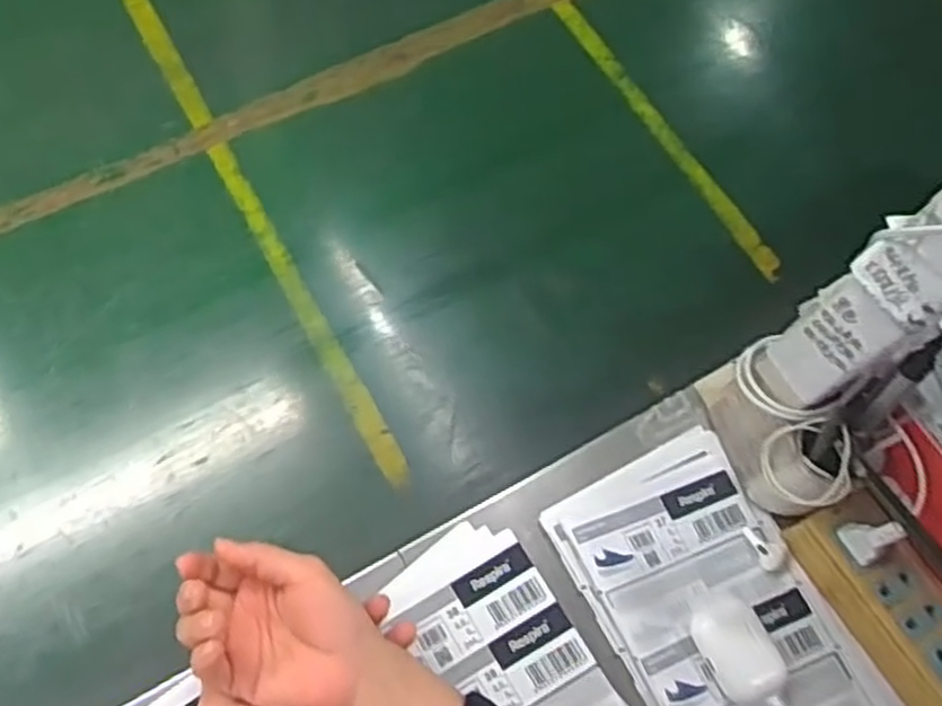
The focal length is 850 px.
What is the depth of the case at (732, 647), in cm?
52.0
